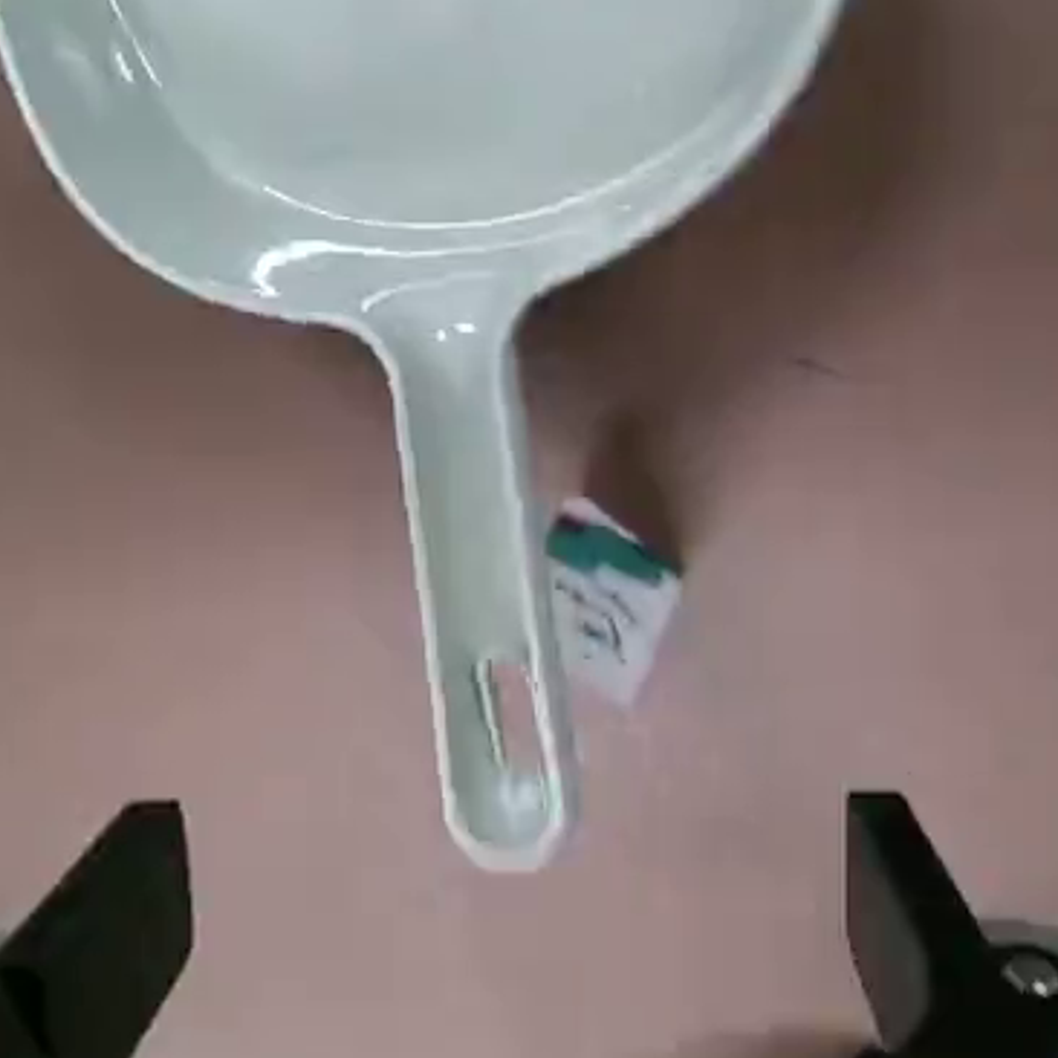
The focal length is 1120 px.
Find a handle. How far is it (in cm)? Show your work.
Position in the image: (484, 594)
Opposite edges: (435, 293), (525, 867)
Span in the image = √((525 − 435)² + (867 − 293)²) = 581 px
Actual span ≈ 13.7 cm
Depth = focal length × actual span / span in the image = 1120 × 13.7 / 581 = 26.4 cm
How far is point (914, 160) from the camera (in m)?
0.288
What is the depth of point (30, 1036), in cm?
9.3
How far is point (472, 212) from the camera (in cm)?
30.9
